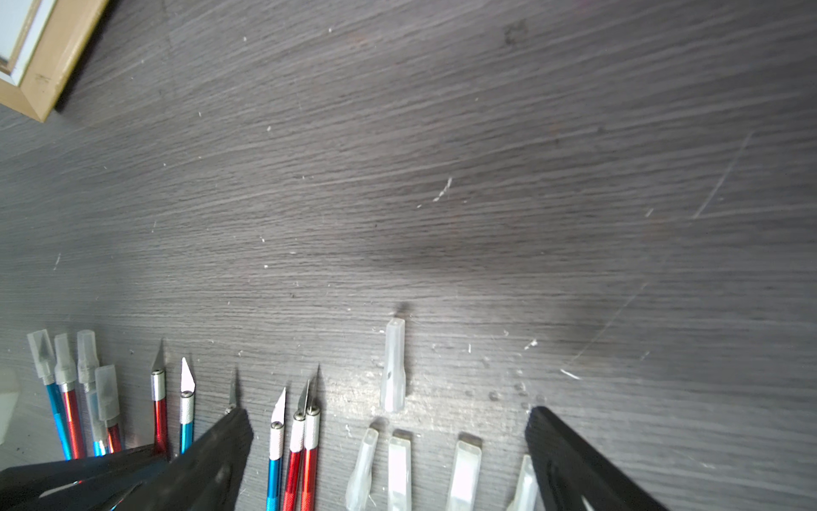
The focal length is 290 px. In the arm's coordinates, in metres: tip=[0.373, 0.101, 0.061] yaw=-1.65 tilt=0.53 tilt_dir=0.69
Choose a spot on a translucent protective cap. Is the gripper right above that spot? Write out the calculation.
Translucent protective cap: pixel (86, 337)
Going straight down, the gripper lands at: (434, 360)
Error right in the image ≈ -0.298 m
Error up in the image ≈ -0.028 m (measured parallel to the ground, though from here the point appears above the landing spot)
Image right, in the arm's axes = (cos(yaw), sin(yaw)) = (cos(-1.65), sin(-1.65)) = (-0.079, -0.997)
Image up, in the arm's axes = (-sin(yaw), cos(yaw)) = (0.997, -0.079)
Move = error right · image right + error up · image up = -0.298 · (-0.079, -0.997) + (-0.028) · (0.997, -0.079) = (-0.004, 0.299) m
Target = tip + move = (0.373, 0.101) + (-0.004, 0.299) = (0.369, 0.400) m
Distance to move = √((-0.004)² + 0.299²) = 0.299 m
Lined up (within 0.02 m)? 0.299 ≥ 0.02, so no
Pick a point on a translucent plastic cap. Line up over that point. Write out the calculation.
Translucent plastic cap: pixel (392, 387)
Going straight down, the gripper lands at: (434, 360)
Error right in the image ≈ -0.018 m
Error up in the image ≈ -0.011 m
Image right, in the arm's axes = (cos(yaw), sin(yaw)) = (cos(-1.65), sin(-1.65)) = (-0.079, -0.997)
Image up, in the arm's axes = (-sin(yaw), cos(yaw)) = (0.997, -0.079)
Move = error right · image right + error up · image up = -0.018 · (-0.079, -0.997) + (-0.011) · (0.997, -0.079) = (-0.010, 0.019) m
Target = tip + move = (0.373, 0.101) + (-0.010, 0.019) = (0.363, 0.120) m
Distance to move = √((-0.010)² + 0.019²) = 0.021 m
Lined up already (within 0.02 m)? 0.021 ≥ 0.02, so no
